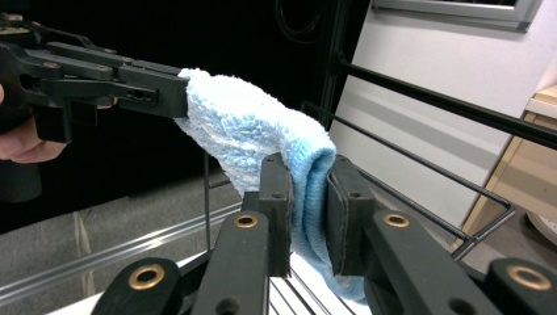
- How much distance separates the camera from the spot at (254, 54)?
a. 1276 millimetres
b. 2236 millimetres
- a.
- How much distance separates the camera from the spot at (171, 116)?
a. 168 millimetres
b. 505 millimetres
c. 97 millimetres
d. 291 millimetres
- a.
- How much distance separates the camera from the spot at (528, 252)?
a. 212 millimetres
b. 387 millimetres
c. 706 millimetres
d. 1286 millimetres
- d.
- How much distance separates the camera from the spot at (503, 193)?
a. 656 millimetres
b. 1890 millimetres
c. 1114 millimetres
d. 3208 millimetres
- c.
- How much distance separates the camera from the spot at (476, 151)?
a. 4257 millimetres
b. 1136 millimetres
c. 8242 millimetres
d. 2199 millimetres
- b.
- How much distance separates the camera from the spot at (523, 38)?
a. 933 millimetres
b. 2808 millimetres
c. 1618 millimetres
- a.
